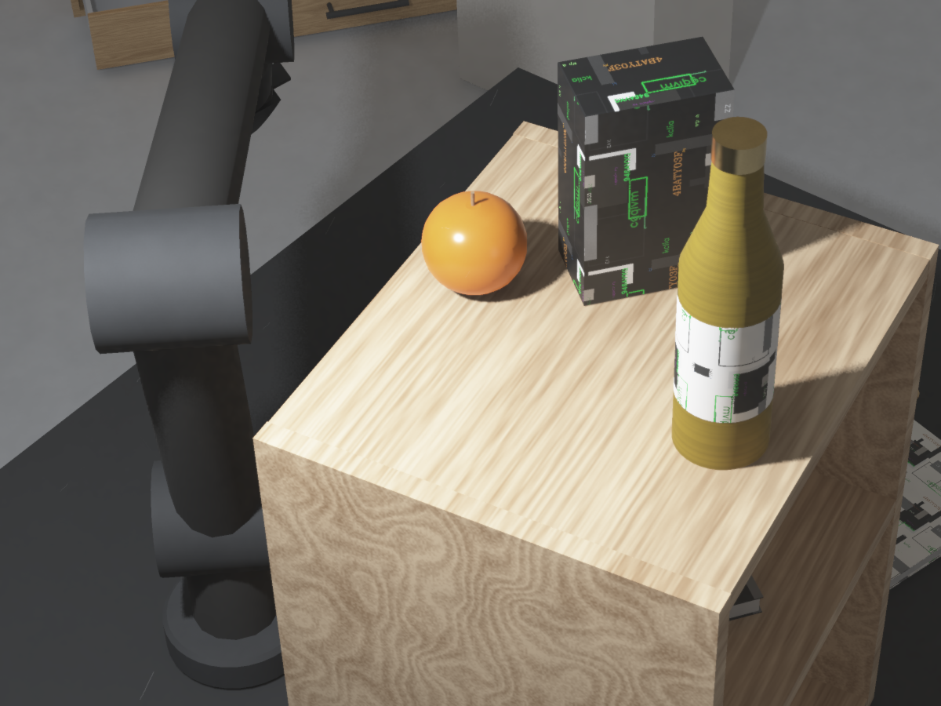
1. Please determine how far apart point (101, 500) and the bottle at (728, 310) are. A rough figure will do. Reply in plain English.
The direct distance between point (101, 500) and the bottle at (728, 310) works out to 3 feet.
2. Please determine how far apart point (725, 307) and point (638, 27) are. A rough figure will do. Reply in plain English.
The direct distance between point (725, 307) and point (638, 27) works out to 7 feet.
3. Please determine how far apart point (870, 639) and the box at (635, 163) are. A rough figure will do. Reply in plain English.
The direct distance between point (870, 639) and the box at (635, 163) works out to 2 feet.
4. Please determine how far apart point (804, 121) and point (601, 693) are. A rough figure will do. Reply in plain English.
The direct distance between point (804, 121) and point (601, 693) works out to 7 feet.
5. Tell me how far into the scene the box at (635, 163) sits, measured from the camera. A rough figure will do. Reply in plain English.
The estimated depth of the box at (635, 163) from the camera is 5 feet.
